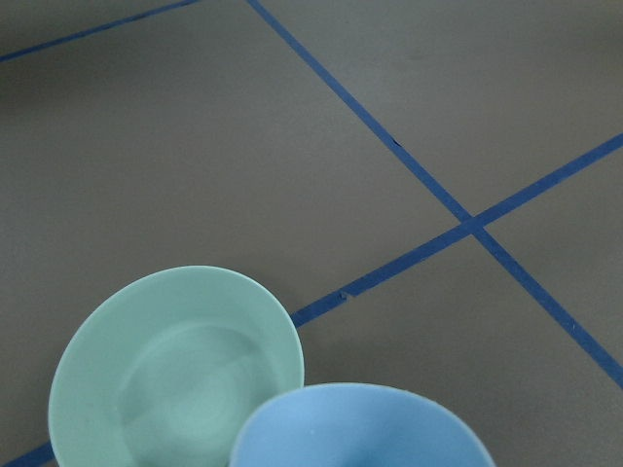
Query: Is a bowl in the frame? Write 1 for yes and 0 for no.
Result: 1
